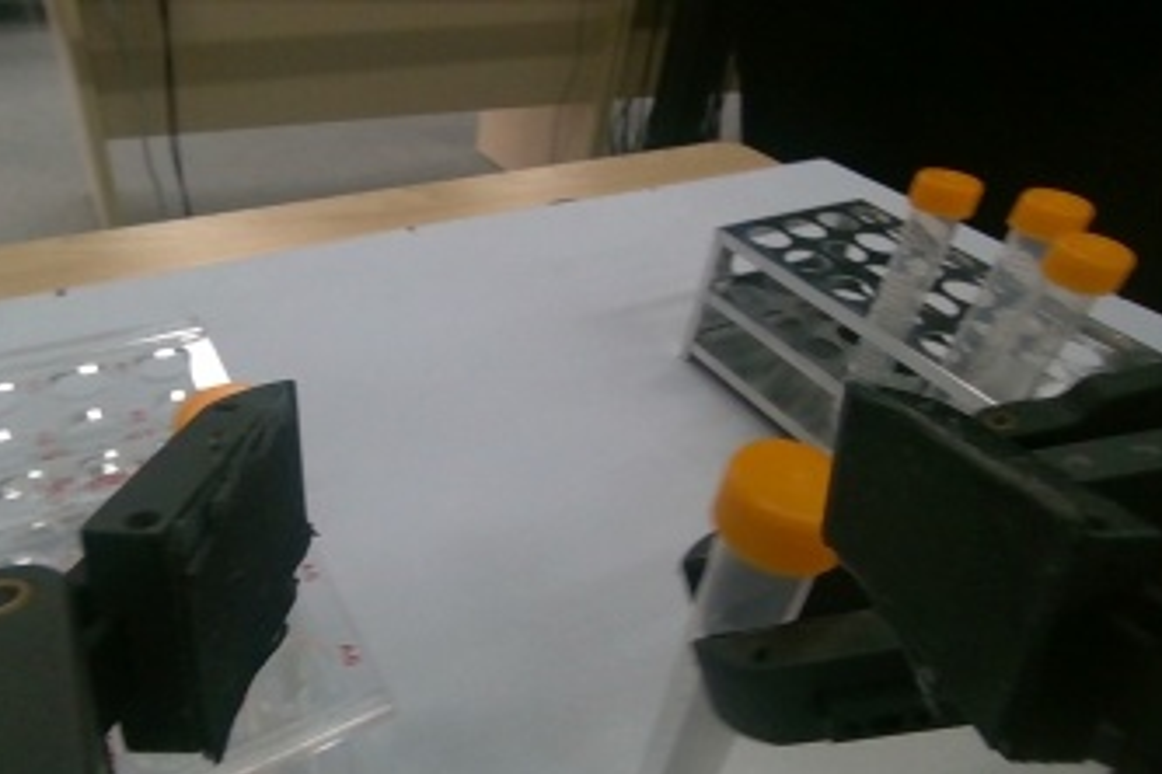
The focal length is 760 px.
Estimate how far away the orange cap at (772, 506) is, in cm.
12.1
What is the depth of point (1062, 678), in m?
0.066
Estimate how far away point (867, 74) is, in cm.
123.8
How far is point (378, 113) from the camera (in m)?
1.605
